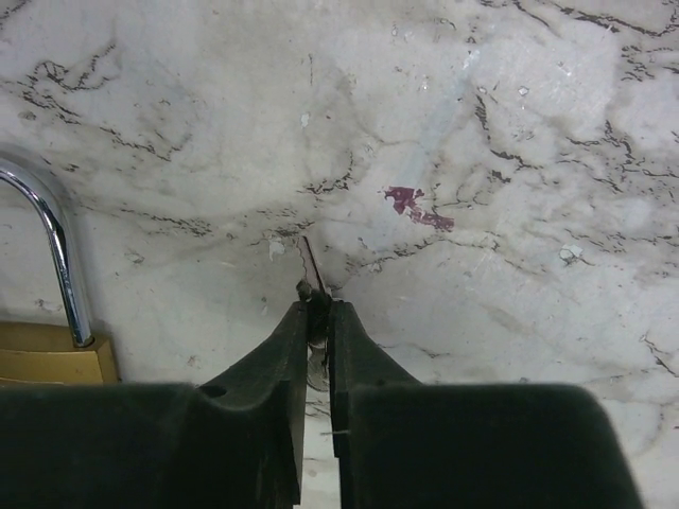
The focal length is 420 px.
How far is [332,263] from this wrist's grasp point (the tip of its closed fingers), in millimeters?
18

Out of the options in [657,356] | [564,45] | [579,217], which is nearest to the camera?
[564,45]

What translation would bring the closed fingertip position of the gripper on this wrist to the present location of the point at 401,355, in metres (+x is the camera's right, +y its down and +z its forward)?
(0.029, 0.019, 0.015)

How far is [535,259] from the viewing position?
143mm

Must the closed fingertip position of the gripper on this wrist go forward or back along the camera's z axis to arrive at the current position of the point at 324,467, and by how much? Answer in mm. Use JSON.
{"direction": "forward", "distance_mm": 45}

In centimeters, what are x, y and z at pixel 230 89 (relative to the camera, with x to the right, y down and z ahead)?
(-3.4, -5.0, 12.4)

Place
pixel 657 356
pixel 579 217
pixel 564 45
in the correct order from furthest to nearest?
pixel 657 356, pixel 579 217, pixel 564 45

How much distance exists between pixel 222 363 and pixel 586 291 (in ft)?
0.465

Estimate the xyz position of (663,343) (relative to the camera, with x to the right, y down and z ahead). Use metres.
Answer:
(0.122, 0.032, 0.156)

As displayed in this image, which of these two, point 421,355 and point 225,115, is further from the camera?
point 421,355

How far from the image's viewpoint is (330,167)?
0.436ft

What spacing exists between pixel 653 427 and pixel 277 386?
0.181 meters

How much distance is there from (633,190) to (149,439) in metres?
0.151

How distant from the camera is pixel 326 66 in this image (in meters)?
0.120

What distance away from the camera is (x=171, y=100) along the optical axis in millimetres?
126

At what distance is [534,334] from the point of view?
0.157 meters

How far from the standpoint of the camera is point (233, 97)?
0.125 m

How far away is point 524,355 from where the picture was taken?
6.34 inches

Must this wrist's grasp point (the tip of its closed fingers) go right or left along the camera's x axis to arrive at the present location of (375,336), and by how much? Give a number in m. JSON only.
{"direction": "right", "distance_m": 0.018}

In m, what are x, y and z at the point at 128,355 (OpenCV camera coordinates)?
(-0.088, 0.041, 0.170)

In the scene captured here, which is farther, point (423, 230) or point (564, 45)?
point (423, 230)

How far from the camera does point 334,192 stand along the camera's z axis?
136mm

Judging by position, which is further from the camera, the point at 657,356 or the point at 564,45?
the point at 657,356

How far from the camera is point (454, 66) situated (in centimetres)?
11.8

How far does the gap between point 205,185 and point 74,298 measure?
0.214 feet

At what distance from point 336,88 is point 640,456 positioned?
0.659 ft

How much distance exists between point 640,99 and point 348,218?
9.3 cm
